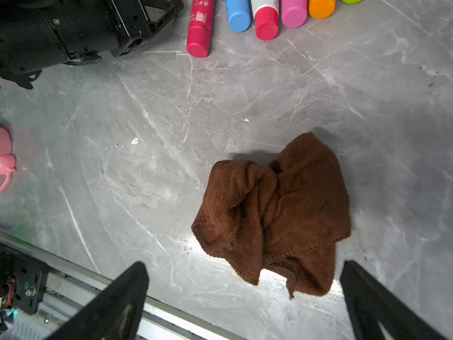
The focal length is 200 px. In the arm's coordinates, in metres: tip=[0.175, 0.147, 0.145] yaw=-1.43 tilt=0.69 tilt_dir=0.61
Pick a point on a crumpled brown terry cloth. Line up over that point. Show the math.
Crumpled brown terry cloth: pixel (278, 212)
Where the gripper would land: (279, 227)
Gap right in the image ≈ 0.001 m
Gap up in the image ≈ 0.015 m
Image right, in the arm's axes = (cos(yaw), sin(yaw)) = (cos(-1.43), sin(-1.43)) = (0.140, -0.990)
Image up, in the arm's axes = (-sin(yaw), cos(yaw)) = (0.990, 0.140)
Move = gap right · image right + gap up · image up = 0.001 · (0.140, -0.990) + 0.015 · (0.990, 0.140) = (0.015, 0.001) m
New position = tip + move = (0.175, 0.147) + (0.015, 0.001) = (0.190, 0.148) m
Length of the move = √(0.015² + 0.001²) = 0.015 m
Lined up before the move (within 0.02 m)? 0.015 < 0.02, so yes
